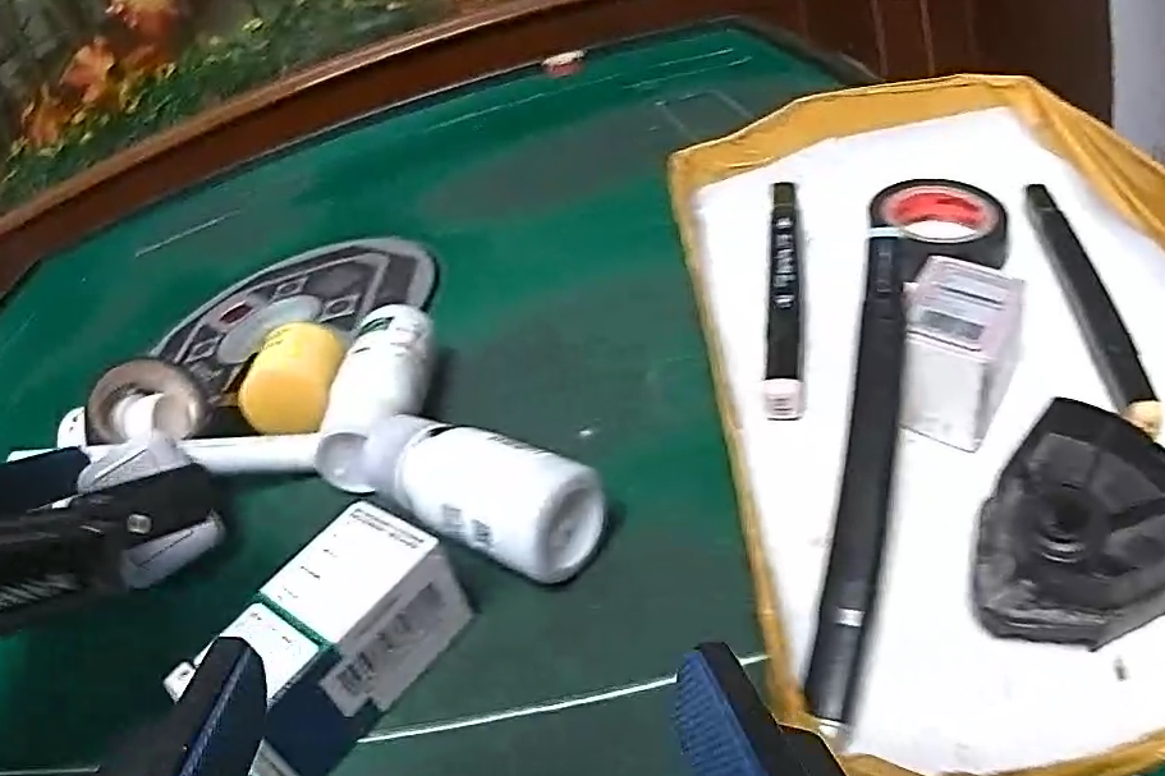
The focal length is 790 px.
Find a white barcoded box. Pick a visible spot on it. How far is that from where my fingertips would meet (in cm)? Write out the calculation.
Where the fingertips would meet: pixel (473, 683), depth ≈ 12.9 cm
White barcoded box: pixel (366, 607), depth ≈ 19.1 cm
Forward = object depth − fingertip depth = 19.1 − 12.9 = 6.2 cm
Right of the fingertips ≈ -2.6 cm
Down from the fingertips ≈ -0.2 cm
Total distance = √(forward² + right² + down²) = √(6.2² + (-2.6)² + (-0.2)²) = 6.7 cm
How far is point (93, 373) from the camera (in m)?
0.461
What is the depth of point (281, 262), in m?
0.491
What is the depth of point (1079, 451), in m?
0.159
